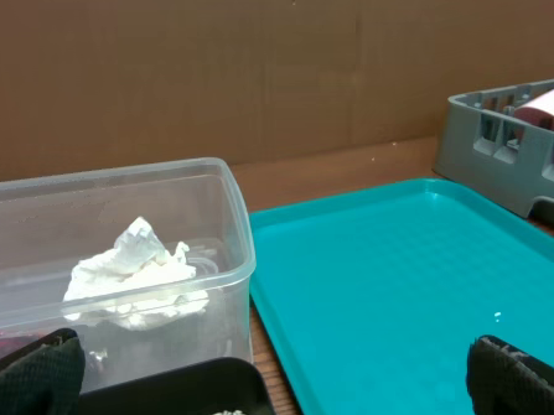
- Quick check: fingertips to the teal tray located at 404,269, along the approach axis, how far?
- 0.248 metres.
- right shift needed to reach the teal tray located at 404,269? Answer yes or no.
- yes
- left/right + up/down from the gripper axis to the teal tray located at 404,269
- Right 0.120 metres; down 0.147 metres.
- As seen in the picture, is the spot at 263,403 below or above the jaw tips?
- Below.
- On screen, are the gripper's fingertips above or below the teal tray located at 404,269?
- Below.
